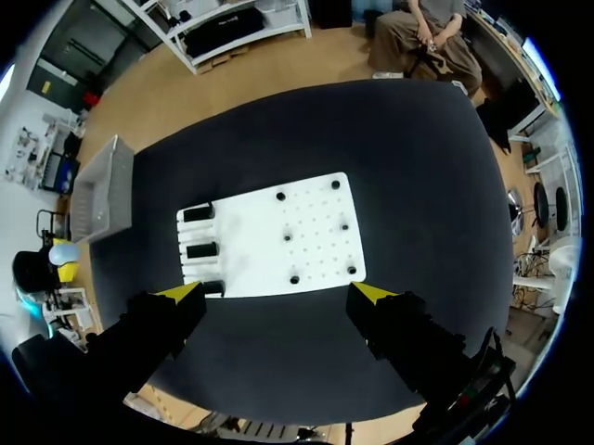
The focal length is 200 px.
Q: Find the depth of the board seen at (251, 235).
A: 29.2cm
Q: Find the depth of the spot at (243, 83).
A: 126.6cm
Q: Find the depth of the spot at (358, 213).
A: 26.7cm
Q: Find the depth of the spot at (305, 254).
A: 27.2cm
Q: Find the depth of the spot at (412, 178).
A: 25.4cm
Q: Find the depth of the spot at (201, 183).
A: 33.0cm
